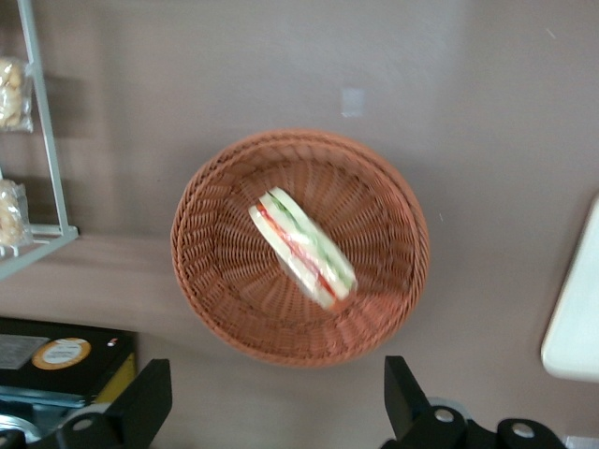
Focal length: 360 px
Q: Work out how far the gripper fingertips are from the sandwich at pixel column 301, row 247. (in centimetres) Format: JSON
A: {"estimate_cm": 21.5}
Q: In 3D, how far are the fingertips from the round reddish-brown basket at pixel column 215, row 309, in centimetres? Format: JSON
A: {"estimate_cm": 31.6}
